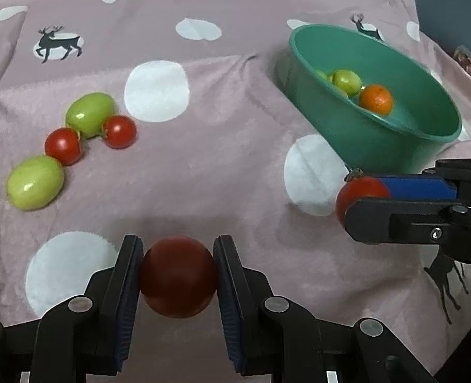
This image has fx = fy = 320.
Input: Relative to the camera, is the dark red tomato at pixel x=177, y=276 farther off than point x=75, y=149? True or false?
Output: false
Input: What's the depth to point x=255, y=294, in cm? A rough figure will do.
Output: 9 cm
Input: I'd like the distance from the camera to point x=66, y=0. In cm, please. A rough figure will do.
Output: 42 cm
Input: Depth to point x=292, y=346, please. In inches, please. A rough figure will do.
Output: 3 in
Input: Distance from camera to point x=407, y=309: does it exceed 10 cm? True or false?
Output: true
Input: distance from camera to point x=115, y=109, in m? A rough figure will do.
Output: 0.26 m
